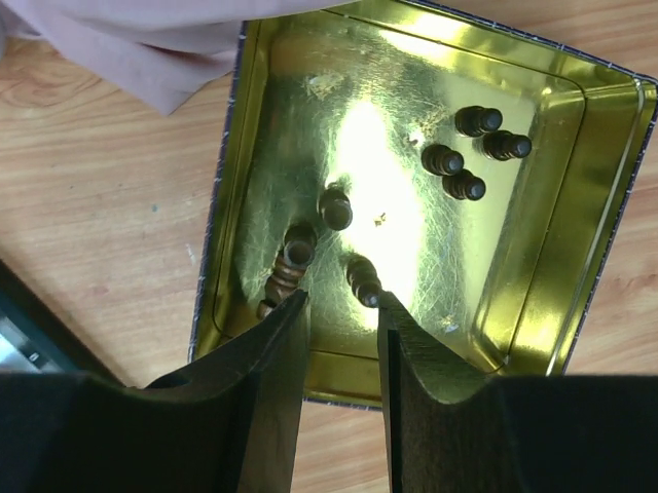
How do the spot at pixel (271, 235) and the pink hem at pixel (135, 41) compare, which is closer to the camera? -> The pink hem at pixel (135, 41).
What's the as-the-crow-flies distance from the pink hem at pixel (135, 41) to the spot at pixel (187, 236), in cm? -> 9.2 centimetres.
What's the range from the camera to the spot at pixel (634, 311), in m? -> 0.257 metres.
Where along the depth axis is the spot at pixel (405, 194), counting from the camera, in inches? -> 9.0 inches.
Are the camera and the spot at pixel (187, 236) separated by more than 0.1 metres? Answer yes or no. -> Yes.
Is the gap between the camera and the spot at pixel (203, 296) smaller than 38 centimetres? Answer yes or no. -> Yes.
